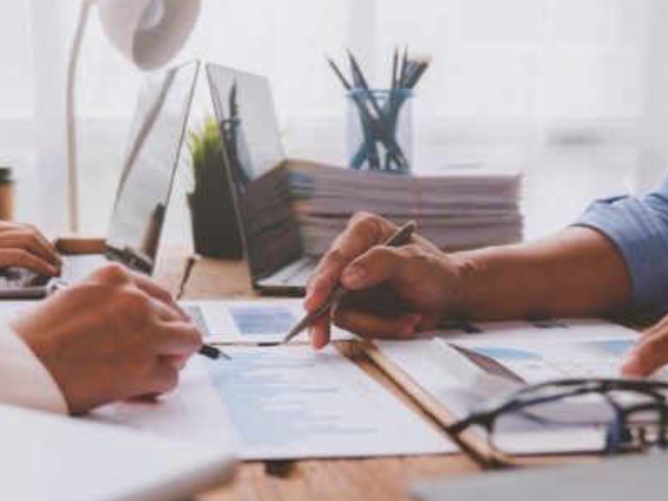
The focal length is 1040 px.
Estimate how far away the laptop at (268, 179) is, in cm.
149.3
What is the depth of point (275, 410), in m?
0.77
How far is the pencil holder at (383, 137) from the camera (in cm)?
181.2
